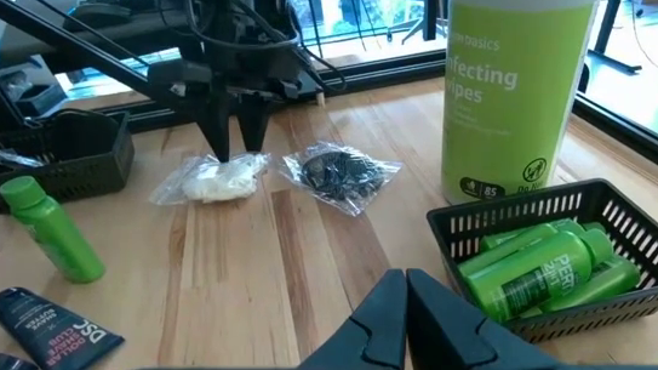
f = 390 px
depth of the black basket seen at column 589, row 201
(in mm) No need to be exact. 324
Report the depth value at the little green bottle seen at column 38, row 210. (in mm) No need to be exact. 293
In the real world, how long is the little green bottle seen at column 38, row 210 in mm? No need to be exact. 99
